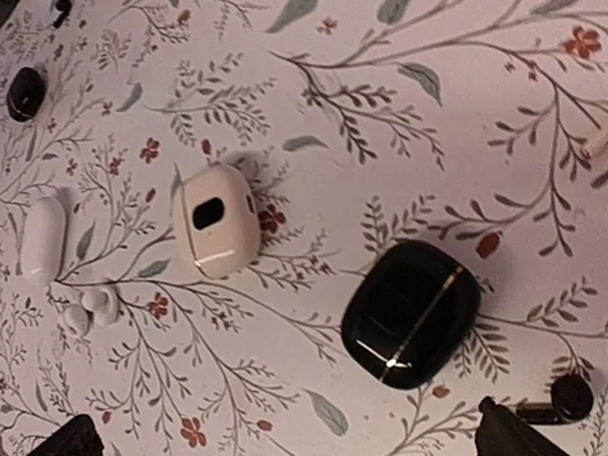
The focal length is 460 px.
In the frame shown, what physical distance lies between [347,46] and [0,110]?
0.41m

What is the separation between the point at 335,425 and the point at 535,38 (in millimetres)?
187

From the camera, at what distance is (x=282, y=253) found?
217 millimetres

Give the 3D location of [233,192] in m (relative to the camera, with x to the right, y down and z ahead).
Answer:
(-0.033, -0.016, 0.212)

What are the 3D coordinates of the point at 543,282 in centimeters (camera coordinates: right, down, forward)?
(9.0, 2.1, 15.9)

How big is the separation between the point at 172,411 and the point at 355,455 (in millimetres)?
109

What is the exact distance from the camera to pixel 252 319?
8.69 inches

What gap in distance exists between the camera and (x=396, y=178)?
19.4 cm

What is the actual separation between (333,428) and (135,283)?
0.481ft

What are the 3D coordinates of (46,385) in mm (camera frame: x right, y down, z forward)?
(-196, 124, 306)

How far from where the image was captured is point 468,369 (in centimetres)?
16.8

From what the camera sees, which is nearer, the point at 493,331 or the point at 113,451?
the point at 493,331

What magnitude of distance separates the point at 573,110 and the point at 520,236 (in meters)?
0.06

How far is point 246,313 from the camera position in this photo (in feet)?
0.73

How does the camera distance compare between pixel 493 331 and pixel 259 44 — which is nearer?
pixel 493 331

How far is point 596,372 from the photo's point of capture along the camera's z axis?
5.63 inches

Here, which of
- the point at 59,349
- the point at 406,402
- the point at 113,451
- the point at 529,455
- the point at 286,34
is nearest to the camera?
the point at 529,455

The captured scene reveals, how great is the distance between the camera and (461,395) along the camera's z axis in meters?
0.17

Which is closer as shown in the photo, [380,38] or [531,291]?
[531,291]

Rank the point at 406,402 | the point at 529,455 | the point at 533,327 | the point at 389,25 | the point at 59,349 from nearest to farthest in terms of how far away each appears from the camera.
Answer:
1. the point at 529,455
2. the point at 533,327
3. the point at 406,402
4. the point at 389,25
5. the point at 59,349

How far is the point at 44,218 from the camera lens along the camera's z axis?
296mm

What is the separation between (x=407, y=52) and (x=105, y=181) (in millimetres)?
212

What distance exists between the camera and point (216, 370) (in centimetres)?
22.7
